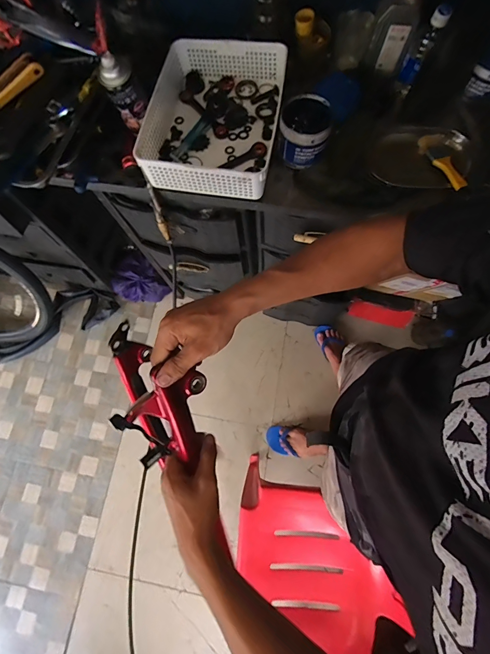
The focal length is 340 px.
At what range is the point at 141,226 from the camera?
0.897 meters

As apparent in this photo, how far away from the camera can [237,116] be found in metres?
0.690

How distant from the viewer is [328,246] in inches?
15.17

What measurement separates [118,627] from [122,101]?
65.86 inches

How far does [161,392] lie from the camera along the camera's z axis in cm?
41.7

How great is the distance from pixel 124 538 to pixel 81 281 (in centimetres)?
104.3

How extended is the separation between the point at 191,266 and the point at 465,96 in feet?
2.560

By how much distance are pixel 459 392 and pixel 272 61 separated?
0.735 meters

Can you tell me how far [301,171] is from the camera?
2.172 ft

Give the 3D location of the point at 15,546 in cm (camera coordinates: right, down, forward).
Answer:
(-88.4, 84.0, 139.2)

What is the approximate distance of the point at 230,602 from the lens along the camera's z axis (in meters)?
0.392

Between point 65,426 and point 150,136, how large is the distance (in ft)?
4.221

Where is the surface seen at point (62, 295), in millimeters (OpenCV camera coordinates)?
(-838, -152, 1558)

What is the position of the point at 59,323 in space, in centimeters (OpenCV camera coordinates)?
(-84.8, -2.3, 156.6)

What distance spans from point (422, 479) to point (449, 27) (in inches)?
31.27

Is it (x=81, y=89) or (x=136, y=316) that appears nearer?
(x=81, y=89)

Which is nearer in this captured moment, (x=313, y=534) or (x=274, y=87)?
(x=274, y=87)

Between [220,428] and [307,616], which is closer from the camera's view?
[307,616]

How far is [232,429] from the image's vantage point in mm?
1410

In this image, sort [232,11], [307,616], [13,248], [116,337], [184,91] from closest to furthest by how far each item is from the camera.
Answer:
[116,337], [232,11], [184,91], [307,616], [13,248]

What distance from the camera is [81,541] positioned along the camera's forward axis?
136.9 centimetres

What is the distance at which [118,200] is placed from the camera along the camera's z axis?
0.749 metres

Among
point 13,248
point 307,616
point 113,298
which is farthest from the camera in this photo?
point 113,298
